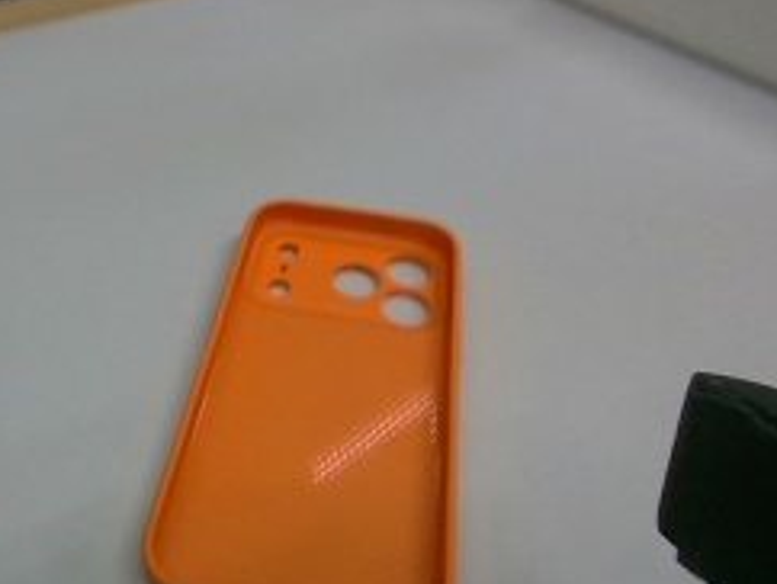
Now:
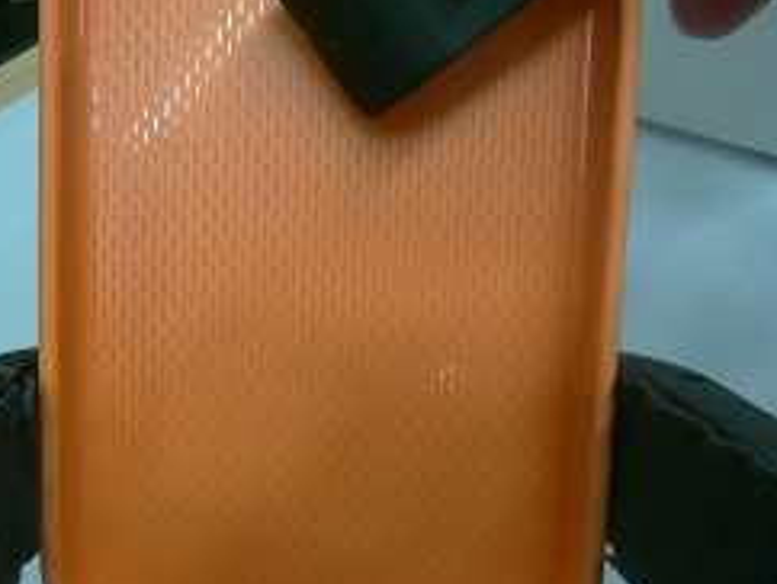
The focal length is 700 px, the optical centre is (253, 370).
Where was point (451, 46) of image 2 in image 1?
out of view
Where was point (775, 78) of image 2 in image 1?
out of view
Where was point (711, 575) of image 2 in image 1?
on the gripper
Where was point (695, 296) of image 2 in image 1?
out of view
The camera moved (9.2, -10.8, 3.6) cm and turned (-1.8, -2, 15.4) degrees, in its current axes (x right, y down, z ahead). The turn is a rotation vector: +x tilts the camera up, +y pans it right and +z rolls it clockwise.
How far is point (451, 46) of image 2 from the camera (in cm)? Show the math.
Match in image 1: out of view, so can't triangulate
Depth by eye ≈ 7.8 cm
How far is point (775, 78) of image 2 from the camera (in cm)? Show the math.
Match in image 1: out of view, so can't triangulate
Depth by eye ≈ 24.0 cm
